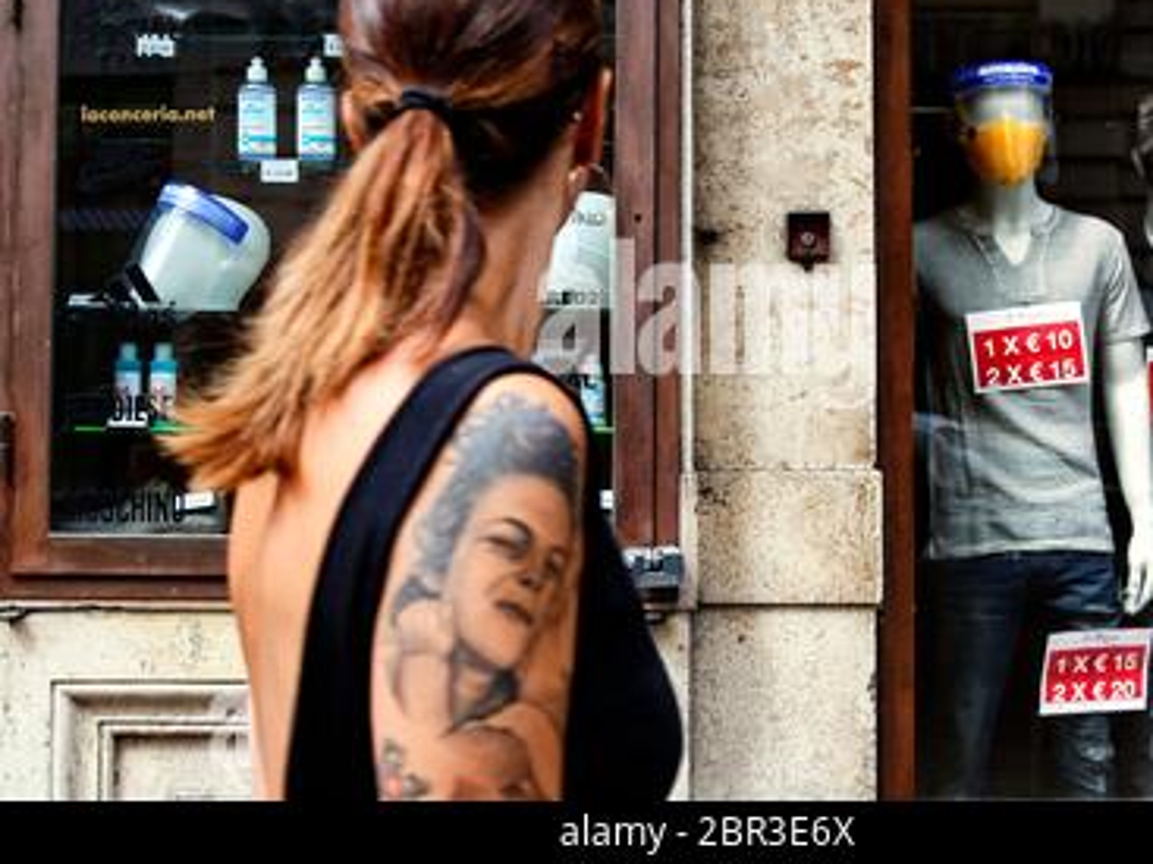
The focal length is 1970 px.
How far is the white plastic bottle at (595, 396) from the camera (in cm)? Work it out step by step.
Edges: (592, 354), (595, 428)
Physical span ~ 21.9 cm
Span in pixels = sqrt((595 - 592)**2 + (428 - 354)**2) = 74 px
Depth = focal length * physical span / span in pixels = 1970 * 21.9 / 74 = 583.0 cm
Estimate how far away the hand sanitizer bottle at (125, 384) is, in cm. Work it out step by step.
Edges: (129, 341), (125, 427)
Physical span ~ 25.8 cm
Span in pixels = sqrt((129 - 125)**2 + (427 - 341)**2) = 86 px
Depth = focal length * physical span / span in pixels = 1970 * 25.8 / 86 = 591.0 cm
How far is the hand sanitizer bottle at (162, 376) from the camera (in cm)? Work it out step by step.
Edges: (165, 341), (160, 420)
Physical span ~ 23.8 cm
Span in pixels = sqrt((165 - 160)**2 + (420 - 341)**2) = 79 px
Depth = focal length * physical span / span in pixels = 1970 * 23.8 / 79 = 593.5 cm
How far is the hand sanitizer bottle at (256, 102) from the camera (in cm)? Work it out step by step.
Edges: (257, 55), (256, 162)
Physical span ~ 32.4 cm
Span in pixels = sqrt((257 - 256)**2 + (162 - 55)**2) = 107 px
Depth = focal length * physical span / span in pixels = 1970 * 32.4 / 107 = 596.5 cm
